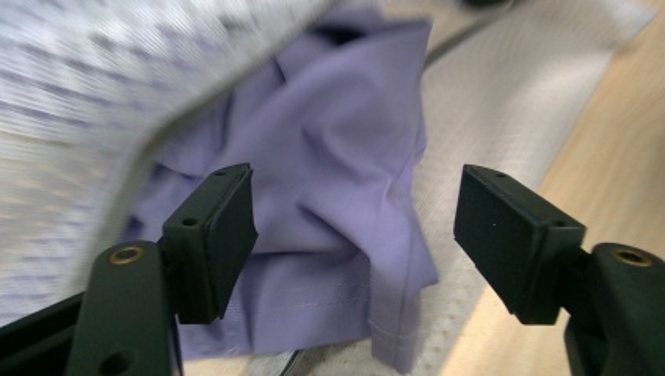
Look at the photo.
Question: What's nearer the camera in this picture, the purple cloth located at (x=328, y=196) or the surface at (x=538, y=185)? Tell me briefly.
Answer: the purple cloth located at (x=328, y=196)

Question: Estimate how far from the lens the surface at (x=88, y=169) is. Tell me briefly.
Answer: I'd say 15.6 cm.

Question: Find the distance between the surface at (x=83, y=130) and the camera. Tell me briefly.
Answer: Its depth is about 16.1 cm.

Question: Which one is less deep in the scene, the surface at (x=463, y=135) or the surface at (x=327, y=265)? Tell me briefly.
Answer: Closer: the surface at (x=327, y=265)

